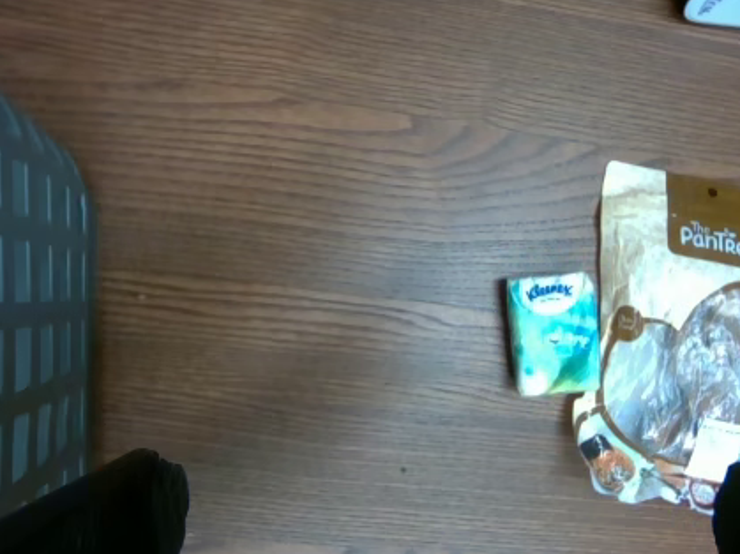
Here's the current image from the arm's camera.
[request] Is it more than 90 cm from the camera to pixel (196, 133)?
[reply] Nope
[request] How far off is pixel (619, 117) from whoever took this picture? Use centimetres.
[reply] Roughly 38.6 cm.
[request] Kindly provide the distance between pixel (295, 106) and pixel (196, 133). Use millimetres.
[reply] 64 mm
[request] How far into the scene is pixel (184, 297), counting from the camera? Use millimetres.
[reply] About 378 mm.
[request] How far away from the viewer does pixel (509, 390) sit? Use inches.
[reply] 14.9 in from the camera.
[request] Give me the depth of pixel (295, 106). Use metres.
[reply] 0.384 m.
